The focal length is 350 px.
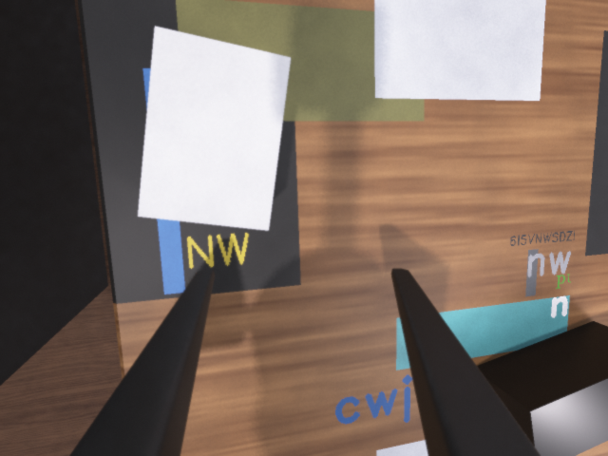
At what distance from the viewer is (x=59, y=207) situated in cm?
72.7

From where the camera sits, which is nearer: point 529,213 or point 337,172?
point 337,172

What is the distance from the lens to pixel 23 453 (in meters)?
0.997

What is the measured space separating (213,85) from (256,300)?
0.098 metres

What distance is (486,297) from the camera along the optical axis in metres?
0.194

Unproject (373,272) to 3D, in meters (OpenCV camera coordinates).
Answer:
(0.035, 0.022, 0.176)

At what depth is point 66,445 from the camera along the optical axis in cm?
102.1

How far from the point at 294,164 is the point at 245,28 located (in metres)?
0.060

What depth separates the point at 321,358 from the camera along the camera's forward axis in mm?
176

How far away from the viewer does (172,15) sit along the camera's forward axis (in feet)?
0.463

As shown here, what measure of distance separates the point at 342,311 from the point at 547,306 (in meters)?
0.126

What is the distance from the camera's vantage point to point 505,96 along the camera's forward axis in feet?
0.590

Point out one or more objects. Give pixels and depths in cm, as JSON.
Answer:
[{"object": "block", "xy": [212, 131], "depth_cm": 10.5}]

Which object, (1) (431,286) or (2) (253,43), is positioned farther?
(1) (431,286)

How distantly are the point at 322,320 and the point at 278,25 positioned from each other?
0.137m

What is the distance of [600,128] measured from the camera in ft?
0.642

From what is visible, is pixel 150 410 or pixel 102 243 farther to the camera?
pixel 102 243

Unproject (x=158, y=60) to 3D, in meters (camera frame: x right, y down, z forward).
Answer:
(-0.041, -0.047, 0.099)
